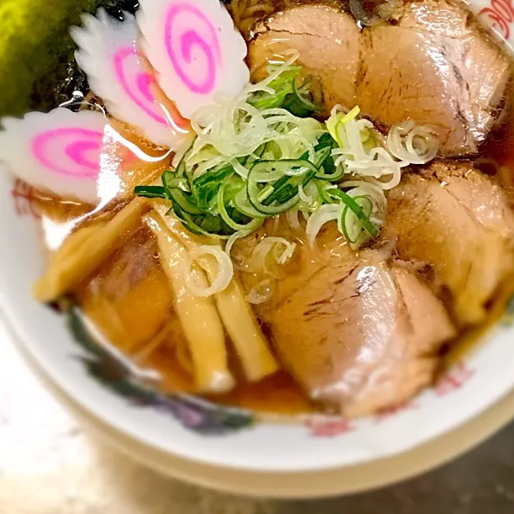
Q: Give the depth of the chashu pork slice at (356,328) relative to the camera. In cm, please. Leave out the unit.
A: 34.5
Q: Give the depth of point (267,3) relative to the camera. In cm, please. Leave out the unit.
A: 39.4
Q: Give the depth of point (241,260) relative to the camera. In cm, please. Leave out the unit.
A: 35.8
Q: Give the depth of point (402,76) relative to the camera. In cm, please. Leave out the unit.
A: 37.8
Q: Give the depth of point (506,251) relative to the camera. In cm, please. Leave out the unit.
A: 34.7
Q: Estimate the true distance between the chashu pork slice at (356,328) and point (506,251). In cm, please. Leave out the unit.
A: 5.6
